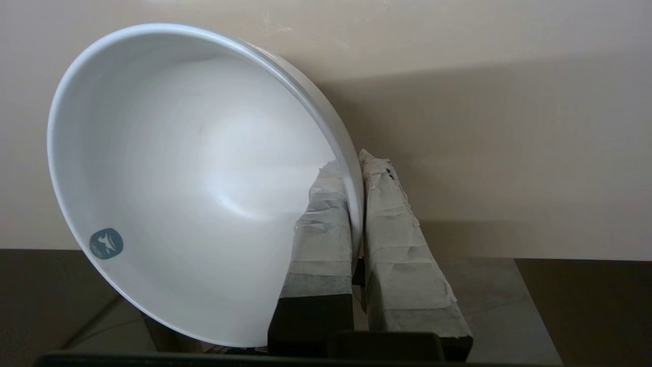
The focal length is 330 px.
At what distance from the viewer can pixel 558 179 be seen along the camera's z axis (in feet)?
0.47

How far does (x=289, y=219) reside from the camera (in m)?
0.17

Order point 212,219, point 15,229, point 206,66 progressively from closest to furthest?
point 206,66 < point 212,219 < point 15,229

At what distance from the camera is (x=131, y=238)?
0.14 meters

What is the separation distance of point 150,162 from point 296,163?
67 millimetres

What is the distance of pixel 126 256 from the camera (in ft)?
0.46

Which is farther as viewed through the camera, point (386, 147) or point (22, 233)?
point (22, 233)

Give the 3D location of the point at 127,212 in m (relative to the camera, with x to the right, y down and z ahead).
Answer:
(-0.089, 0.012, 0.143)

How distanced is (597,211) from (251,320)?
6.23 inches

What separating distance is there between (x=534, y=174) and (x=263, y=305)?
135 mm

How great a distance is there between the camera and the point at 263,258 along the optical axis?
0.530ft

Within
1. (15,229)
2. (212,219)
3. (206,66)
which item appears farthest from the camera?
(15,229)

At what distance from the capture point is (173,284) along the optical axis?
0.15m

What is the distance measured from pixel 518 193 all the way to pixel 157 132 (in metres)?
0.17

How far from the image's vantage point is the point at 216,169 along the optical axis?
0.535 ft

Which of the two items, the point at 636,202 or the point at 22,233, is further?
the point at 22,233

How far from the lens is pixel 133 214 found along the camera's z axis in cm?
14.5

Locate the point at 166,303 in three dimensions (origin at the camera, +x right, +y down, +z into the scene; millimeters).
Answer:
(-72, 51, 142)

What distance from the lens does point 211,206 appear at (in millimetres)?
165

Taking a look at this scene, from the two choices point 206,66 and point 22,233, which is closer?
point 206,66

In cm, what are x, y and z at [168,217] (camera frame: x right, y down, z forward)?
(-7.6, 1.5, 15.4)

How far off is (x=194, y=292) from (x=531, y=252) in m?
0.16
